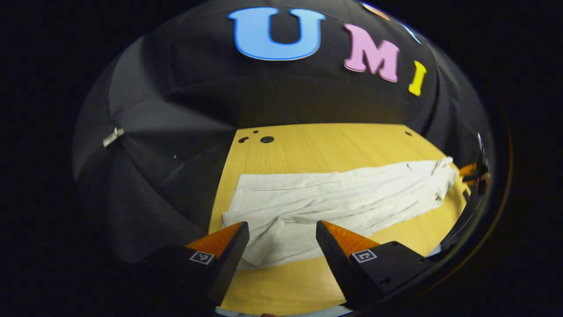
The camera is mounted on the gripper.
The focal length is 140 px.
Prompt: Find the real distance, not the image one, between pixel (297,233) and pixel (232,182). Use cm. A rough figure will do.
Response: approx 21 cm

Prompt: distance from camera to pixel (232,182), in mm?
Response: 338 mm from the camera.

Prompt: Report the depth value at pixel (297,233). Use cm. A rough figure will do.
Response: 22 cm or so.

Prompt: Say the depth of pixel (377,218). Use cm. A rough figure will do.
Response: 23 cm.

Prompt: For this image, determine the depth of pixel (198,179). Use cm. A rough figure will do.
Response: 52 cm or so.

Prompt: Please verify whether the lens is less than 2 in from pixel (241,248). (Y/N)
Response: N

